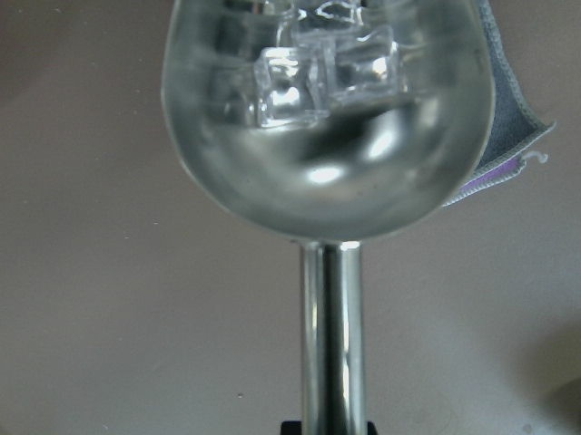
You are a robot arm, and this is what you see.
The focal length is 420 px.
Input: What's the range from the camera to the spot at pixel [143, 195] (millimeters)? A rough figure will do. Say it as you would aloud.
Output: Two hundred ninety-seven millimetres.
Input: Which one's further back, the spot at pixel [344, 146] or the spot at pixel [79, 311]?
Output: The spot at pixel [79, 311].
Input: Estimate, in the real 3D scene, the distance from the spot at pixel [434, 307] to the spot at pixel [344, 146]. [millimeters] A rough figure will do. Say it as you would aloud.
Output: Two hundred thirty-nine millimetres.
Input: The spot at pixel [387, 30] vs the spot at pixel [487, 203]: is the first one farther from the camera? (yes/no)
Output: No.
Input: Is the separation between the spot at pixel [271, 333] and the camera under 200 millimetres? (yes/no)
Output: No.
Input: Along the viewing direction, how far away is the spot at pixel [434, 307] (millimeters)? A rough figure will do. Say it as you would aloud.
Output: Three hundred thirty-six millimetres.
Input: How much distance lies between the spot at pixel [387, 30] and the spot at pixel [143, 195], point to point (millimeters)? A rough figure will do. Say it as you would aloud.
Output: Two hundred thirteen millimetres.
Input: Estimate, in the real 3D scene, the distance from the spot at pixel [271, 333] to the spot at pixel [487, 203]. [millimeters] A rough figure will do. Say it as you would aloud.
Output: One hundred ninety-three millimetres.
